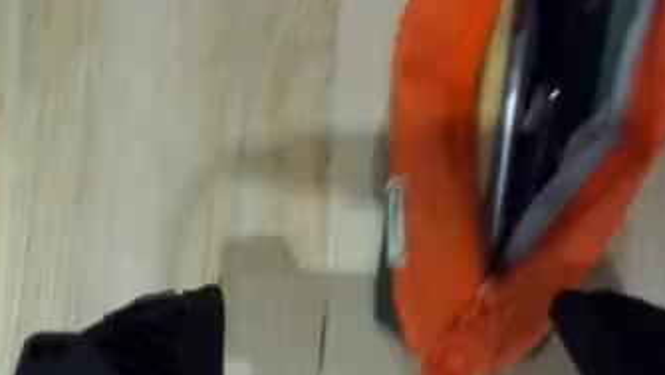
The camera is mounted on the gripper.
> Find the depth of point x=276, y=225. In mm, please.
Approximately 372 mm.
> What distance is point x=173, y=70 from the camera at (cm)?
About 38.9 cm.
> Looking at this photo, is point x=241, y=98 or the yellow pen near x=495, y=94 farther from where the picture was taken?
Point x=241, y=98.
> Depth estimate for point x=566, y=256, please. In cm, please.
30.2 cm or so.
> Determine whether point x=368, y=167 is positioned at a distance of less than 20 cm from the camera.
No
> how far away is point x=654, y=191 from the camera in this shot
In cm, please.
I'd estimate 35.4 cm.
